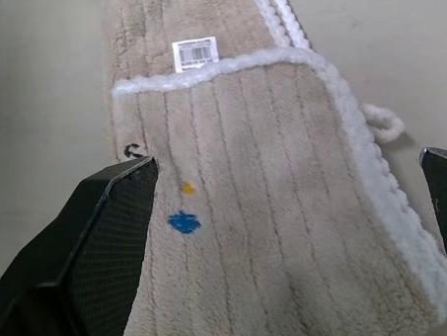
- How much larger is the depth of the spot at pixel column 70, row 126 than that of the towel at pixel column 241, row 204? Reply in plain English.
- I'd say 4.3 centimeters.
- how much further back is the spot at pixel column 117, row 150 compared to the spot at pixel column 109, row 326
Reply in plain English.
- The spot at pixel column 117, row 150 is farther by 11.5 centimeters.
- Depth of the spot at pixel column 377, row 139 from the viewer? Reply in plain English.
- Its depth is about 17.8 centimeters.
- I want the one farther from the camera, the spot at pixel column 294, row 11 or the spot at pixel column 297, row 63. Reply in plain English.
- The spot at pixel column 294, row 11 is further.
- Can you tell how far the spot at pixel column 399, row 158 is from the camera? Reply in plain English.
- Roughly 17.2 centimeters.
